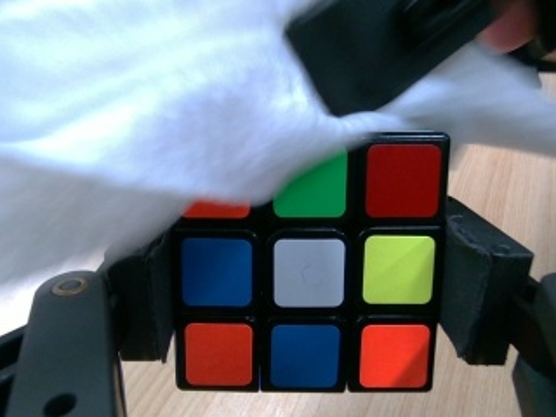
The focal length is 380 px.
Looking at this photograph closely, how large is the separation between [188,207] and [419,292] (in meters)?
0.05

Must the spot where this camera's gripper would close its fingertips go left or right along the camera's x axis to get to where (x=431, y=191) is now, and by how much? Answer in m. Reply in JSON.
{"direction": "right", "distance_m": 0.028}

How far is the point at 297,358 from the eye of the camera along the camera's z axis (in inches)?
3.31

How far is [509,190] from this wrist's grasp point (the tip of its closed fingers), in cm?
21.6

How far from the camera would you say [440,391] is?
0.17m

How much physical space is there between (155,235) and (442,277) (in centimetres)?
6.2

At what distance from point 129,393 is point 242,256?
0.15 metres

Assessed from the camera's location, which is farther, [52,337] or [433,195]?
[433,195]

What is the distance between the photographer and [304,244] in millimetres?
81

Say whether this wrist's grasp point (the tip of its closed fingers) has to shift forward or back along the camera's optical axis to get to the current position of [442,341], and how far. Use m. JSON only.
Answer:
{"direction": "forward", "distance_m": 0.072}

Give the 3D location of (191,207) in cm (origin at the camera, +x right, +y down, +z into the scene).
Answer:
(-1.8, 0.0, 8.0)

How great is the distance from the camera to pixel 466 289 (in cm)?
7.4

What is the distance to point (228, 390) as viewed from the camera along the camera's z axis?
0.280 ft

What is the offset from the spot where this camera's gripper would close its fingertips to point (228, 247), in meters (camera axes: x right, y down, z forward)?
(-0.015, 0.006, -0.032)

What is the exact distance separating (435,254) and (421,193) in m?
0.01

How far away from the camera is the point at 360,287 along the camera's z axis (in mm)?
83

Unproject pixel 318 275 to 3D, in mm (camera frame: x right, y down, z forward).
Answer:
(9, 14, 82)

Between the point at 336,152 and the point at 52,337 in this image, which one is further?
the point at 336,152

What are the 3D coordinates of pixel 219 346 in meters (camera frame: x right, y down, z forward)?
(-0.013, 0.031, 0.083)

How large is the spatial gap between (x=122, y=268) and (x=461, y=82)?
0.312ft

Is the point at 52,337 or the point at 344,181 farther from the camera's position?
the point at 344,181

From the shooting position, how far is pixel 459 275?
77 millimetres

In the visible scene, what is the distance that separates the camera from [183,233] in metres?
0.08

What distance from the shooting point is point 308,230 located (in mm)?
80
